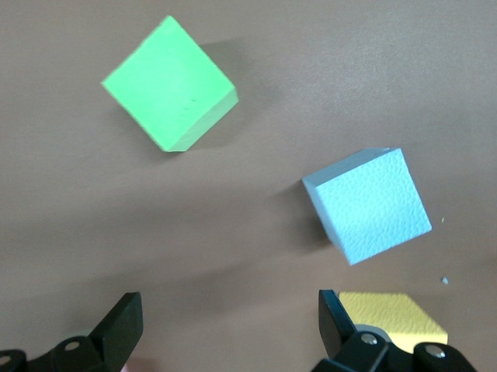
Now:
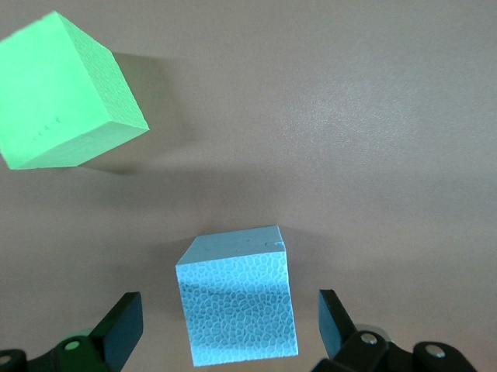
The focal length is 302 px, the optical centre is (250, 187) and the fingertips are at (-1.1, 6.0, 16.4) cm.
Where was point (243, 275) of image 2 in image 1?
[372, 177]
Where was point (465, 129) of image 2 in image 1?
out of view
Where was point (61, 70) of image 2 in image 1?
[186, 60]
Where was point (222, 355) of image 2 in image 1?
[372, 248]
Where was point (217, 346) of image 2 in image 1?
[365, 242]
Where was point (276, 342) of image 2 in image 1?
[411, 224]
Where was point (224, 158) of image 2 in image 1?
[305, 107]
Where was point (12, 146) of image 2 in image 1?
[163, 131]
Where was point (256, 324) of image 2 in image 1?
[392, 214]
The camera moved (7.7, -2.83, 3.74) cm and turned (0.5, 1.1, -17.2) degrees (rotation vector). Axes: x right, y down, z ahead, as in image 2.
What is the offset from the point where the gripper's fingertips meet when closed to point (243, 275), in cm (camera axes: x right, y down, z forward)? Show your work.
In image 1: (372, 177)
Lens distortion: small
Corrected for the turn = (372, 177) rotated by (-0.5, -1.1, 17.2) degrees = (363, 215)
Parallax in x = 363 - 243 = 120 px
Pixels from centre = 363 - 250 = 113 px
Depth = (focal length * move right - pixels from centre * move ahead) / parallax = (302 * 7.7 - 113 * 3.74) / 120 = (2325.4 - 422.62) / 120 = 1902.78 / 120 = 15.9 cm
Right of the camera = (x - centre x) * depth / focal length = (243 - 250) * 15.9 / 302 = -0.4 cm
Down from the camera = (y - centre y) * depth / focal length = (275 - 187) * 15.9 / 302 = 4.6 cm
From the fingertips = (right, down, depth) - fingertips = (-0.4, 4.6, 15.9) - (-1.1, 6.0, 16.4) = (0.7, -1.4, -0.5) cm
If I closed now, would that point be between the fingertips? maybe
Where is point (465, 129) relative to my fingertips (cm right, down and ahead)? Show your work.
In image 1: out of view, so can't triangulate
Estimated depth ≈ 20.4 cm
Right of the camera ≈ 14.7 cm
Down from the camera ≈ -4.0 cm
From the fingertips = (right, down, depth) - fingertips = (14.7, -4.0, 20.4) - (-1.1, 6.0, 16.4) = (15.8, -10.0, 4.0) cm
If I closed now, would that point be between the fingertips? no
